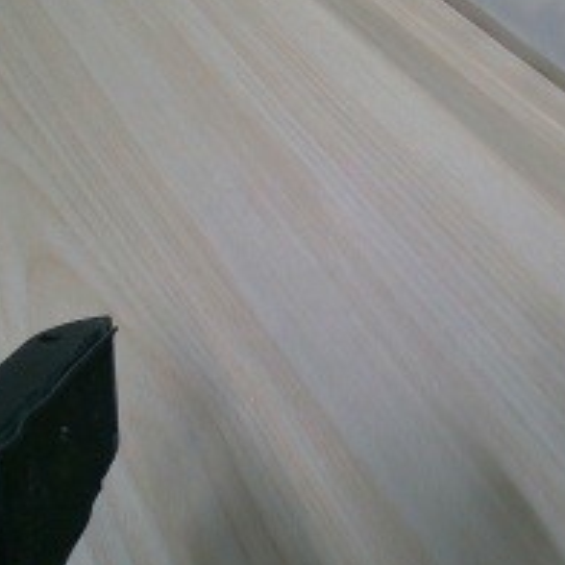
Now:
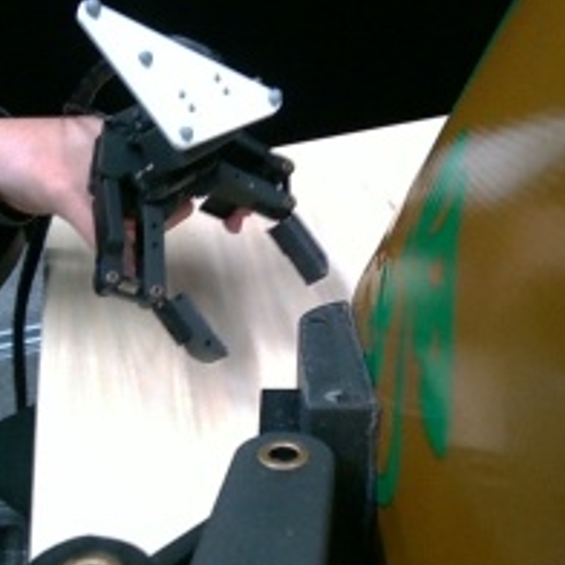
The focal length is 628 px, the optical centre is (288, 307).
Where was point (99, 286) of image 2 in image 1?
moved
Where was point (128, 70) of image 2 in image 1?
out of view
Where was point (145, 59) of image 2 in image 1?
out of view
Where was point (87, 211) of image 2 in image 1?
out of view
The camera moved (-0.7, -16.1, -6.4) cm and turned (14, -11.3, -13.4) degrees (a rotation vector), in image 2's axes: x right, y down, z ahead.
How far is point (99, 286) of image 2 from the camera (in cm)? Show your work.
In image 1: it moved, so can't triangulate
Estimated depth ≈ 30.2 cm
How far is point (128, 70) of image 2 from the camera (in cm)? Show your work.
In image 1: out of view, so can't triangulate
Estimated depth ≈ 26.4 cm
